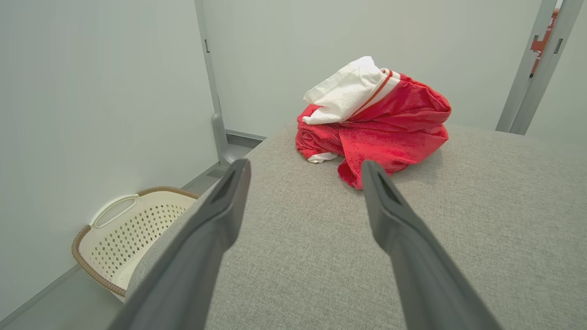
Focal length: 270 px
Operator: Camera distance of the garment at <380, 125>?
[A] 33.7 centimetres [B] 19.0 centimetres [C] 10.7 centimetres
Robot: A
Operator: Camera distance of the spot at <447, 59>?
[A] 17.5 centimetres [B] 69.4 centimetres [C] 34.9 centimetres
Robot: B
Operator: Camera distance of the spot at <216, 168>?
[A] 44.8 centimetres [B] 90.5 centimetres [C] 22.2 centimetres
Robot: B
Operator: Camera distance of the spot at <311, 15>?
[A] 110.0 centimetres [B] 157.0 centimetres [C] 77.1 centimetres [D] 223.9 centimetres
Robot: C
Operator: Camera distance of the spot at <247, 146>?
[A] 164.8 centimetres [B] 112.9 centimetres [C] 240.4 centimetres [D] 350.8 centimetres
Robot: B
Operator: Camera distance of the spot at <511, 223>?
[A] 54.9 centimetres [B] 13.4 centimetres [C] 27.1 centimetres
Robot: C
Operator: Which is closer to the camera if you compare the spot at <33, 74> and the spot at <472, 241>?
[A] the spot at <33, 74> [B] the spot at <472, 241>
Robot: B
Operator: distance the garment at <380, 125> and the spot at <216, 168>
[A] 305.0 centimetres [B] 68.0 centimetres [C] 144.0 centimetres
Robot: B
